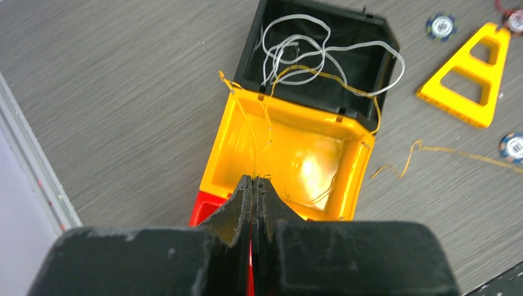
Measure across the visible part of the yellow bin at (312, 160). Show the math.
Physical size ≈ 17.8 cm
Opposite edges: (216, 138), (362, 178)
Apparent size = √((362 − 216)² + (178 − 138)²) = 151 px
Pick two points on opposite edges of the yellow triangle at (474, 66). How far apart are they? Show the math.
Physical size ≈ 13.0 cm
Opposite edges: (450, 113), (496, 25)
Apparent size = √((496 − 450)² + (113 − 25)²) = 99 px
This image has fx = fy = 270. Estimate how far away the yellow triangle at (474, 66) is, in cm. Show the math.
Distance from the camera = focal length × physical size ÷ apparent size = 270 × 13.0 ÷ 99 = 35.5 cm
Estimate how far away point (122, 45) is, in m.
0.389
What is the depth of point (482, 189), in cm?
34.8
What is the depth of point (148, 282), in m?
0.030
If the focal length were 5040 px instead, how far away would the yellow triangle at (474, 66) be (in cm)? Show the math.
Distance from the camera = focal length × physical size ÷ apparent size = 5040 × 13.0 ÷ 99 = 661.8 cm
